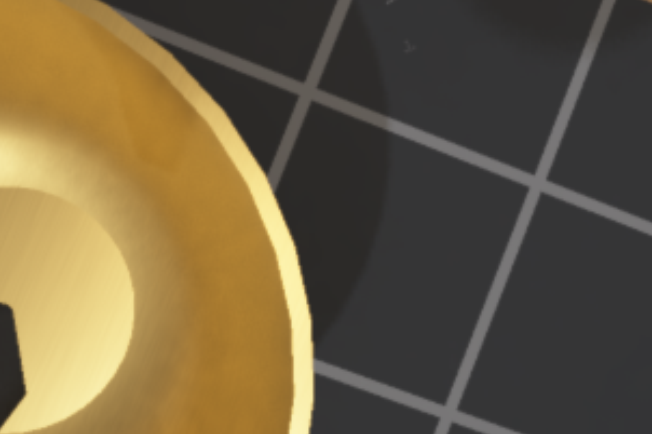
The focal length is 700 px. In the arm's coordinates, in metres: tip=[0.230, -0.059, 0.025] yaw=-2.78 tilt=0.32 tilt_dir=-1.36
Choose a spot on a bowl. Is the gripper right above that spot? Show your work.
Bowl: pixel (85, 260)
Spot straight below the gripper: (364, 271)
Offset right in the image ≈ -0.062 m
Offset up in the image ≈ 0.002 m
Image right, in the arm's axes = (cos(yaw), sin(yaw)) = (cos(-2.78), sin(-2.78)) = (-0.935, -0.354)
Image up, in the arm's axes = (-sin(yaw), cos(yaw)) = (0.354, -0.935)
Move = offset right × image right + offset up × image up = -0.062 × (-0.935, -0.354) + 0.002 × (0.354, -0.935) = (0.059, 0.020) m
Target = tip + move = (0.230, -0.059) + (0.059, 0.020) = (0.289, -0.039) m
Distance to move = √(0.059² + 0.020²) = 0.062 m
Lined up (within 0.02 m)? 0.062 ≥ 0.02, so no
